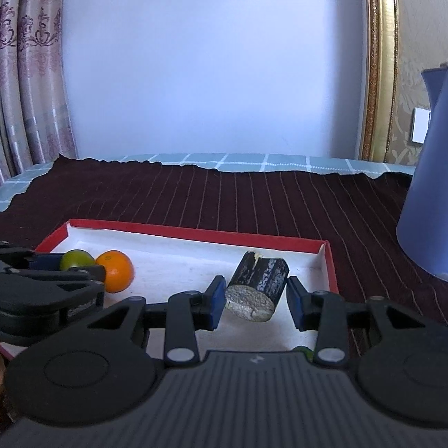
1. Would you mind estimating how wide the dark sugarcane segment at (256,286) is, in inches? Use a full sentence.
To fit around the dark sugarcane segment at (256,286), the fingers should spread 1.1 inches.
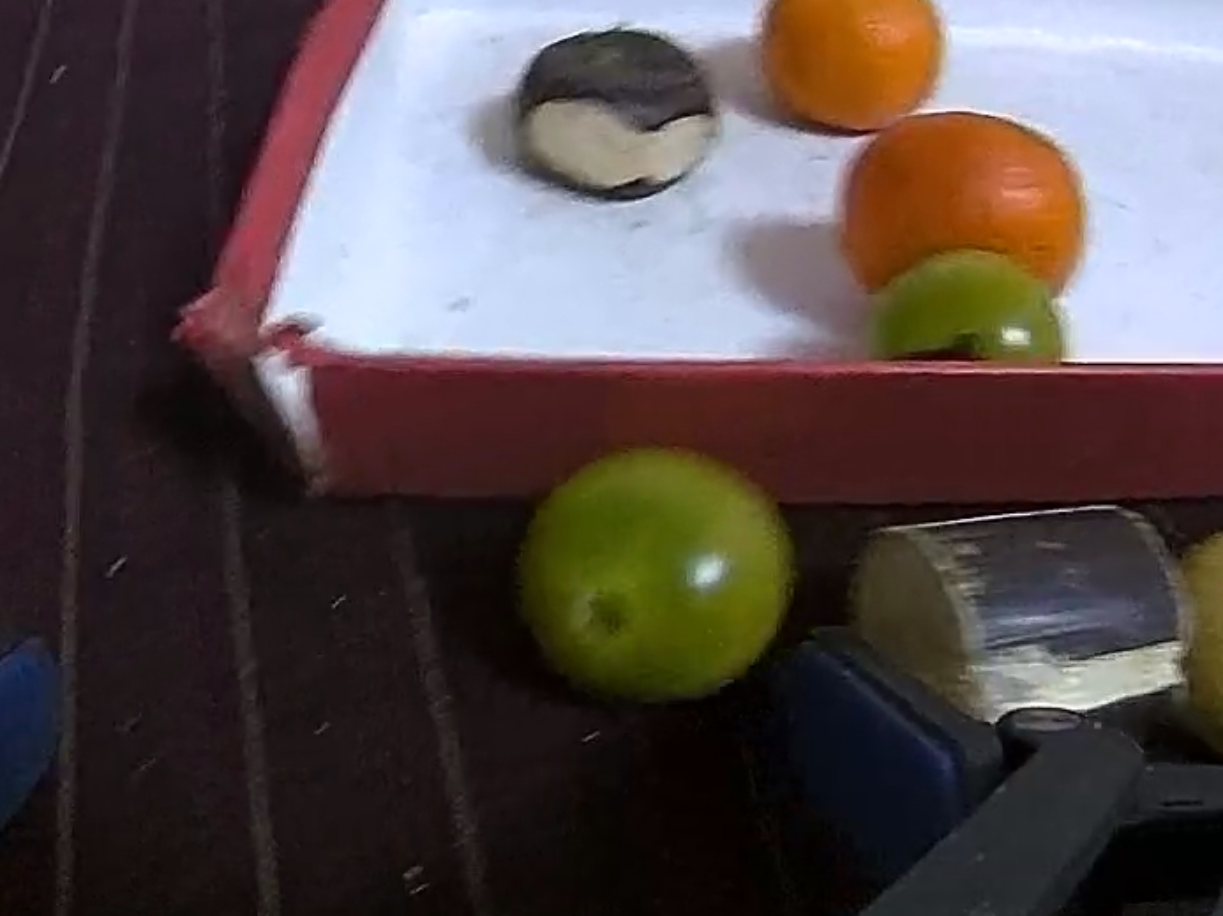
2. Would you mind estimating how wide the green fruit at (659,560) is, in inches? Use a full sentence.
To fit around the green fruit at (659,560), the fingers should spread 1.4 inches.
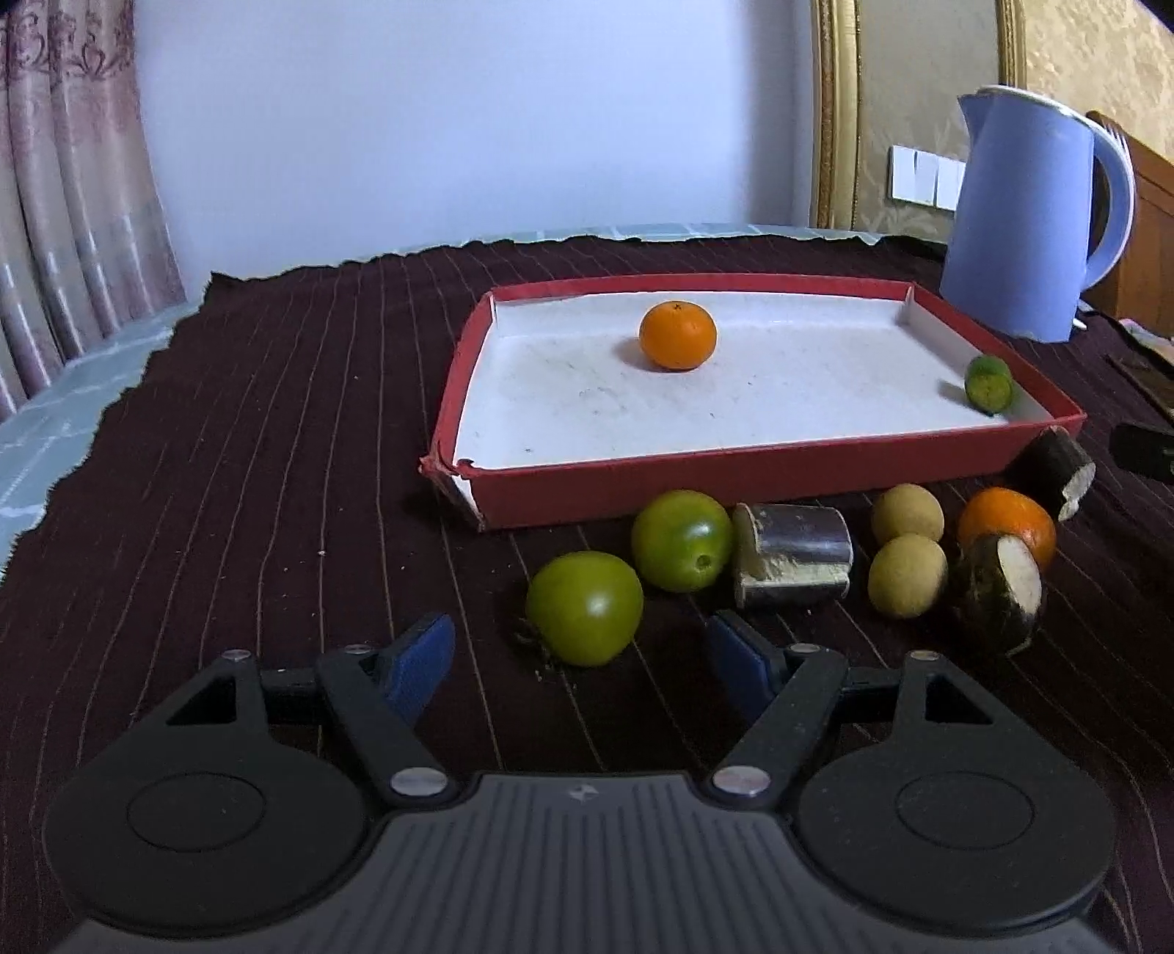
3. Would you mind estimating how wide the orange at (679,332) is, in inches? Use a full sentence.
To fit around the orange at (679,332), the fingers should spread 1.7 inches.
